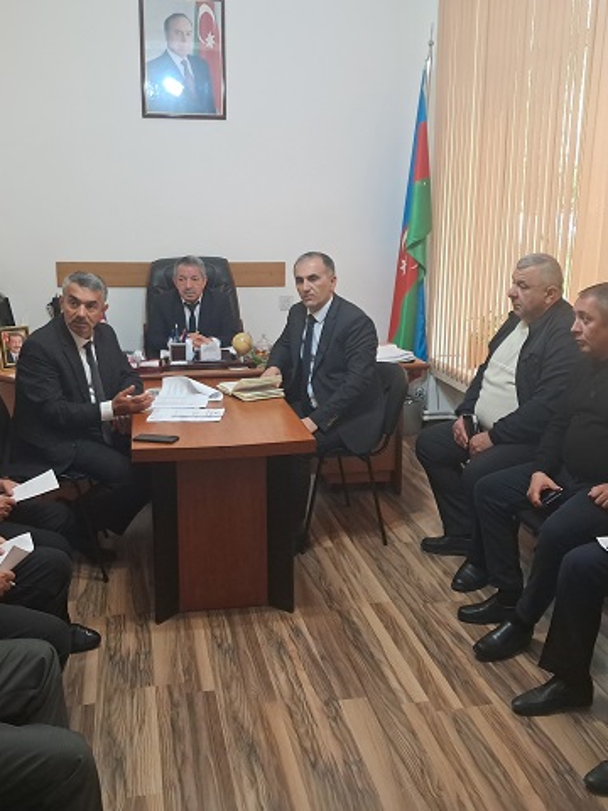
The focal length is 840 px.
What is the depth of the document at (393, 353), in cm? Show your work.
Edge pixels: (376, 355), (415, 356)
Physical size ≈ 20.7 cm
Size in the image = √((415 − 376)² + (356 − 355)²) = 39 px
Distance = focal length × physical size ÷ size in the image = 840 × 20.7 ÷ 39 = 445.8 cm
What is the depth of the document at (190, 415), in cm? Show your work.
Edge pixels: (148, 414), (224, 414)
Physical size ≈ 30.8 cm
Size in the image = 224 − 148 = 76 px
Distance = focal length × physical size ÷ size in the image = 840 × 30.8 ÷ 76 = 340.4 cm
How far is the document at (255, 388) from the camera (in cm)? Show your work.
Edge pixels: (217, 388), (281, 383)
Physical size ≈ 27.8 cm
Size in the image = √((281 − 217)² + (388 − 383)²) = 64 px
Distance = focal length × physical size ÷ size in the image = 840 × 27.8 ÷ 64 = 364.9 cm
